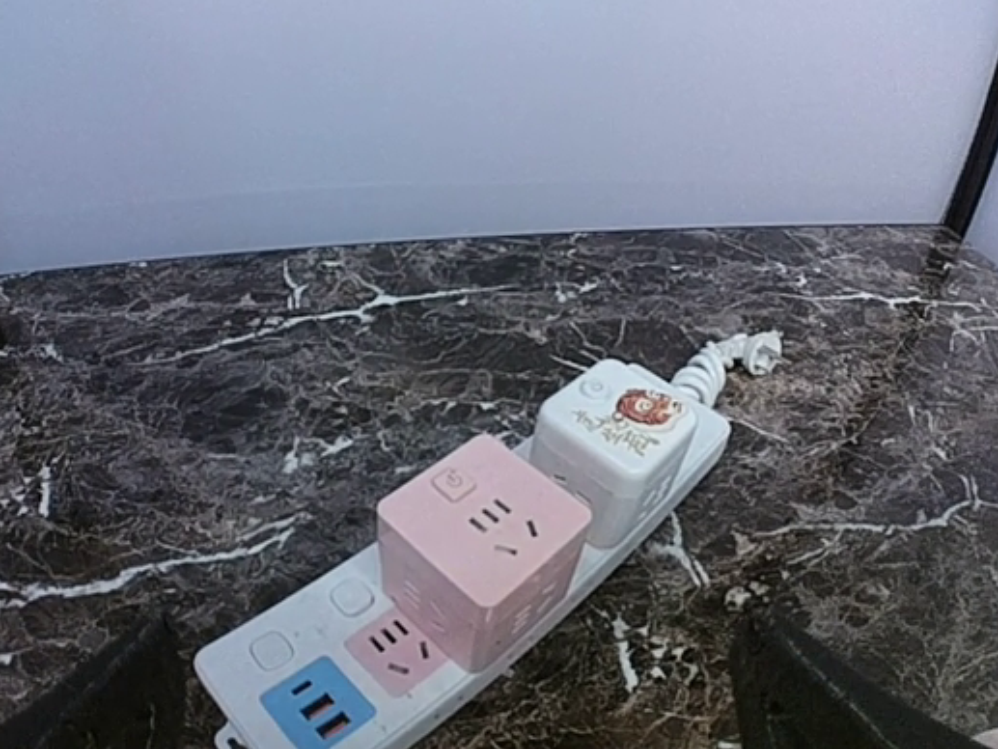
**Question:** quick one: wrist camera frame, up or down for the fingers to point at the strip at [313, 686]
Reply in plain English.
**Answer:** Down.

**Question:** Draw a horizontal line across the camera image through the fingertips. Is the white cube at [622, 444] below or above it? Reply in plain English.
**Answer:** The white cube at [622, 444] appears above the fingertips in the camera image.

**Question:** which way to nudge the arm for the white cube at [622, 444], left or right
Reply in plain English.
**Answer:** Right!

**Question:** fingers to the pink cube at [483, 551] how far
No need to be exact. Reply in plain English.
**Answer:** The gap is 13 cm.

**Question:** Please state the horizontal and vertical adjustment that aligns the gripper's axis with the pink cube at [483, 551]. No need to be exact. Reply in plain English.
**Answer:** To center the pink cube at [483, 551] on the tool axis, the gripper moves 1 cm right and 8 cm down.

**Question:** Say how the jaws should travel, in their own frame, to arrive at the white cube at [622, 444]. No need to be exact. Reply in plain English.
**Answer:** Go 7 cm right, 7 cm down and 16 cm forward.

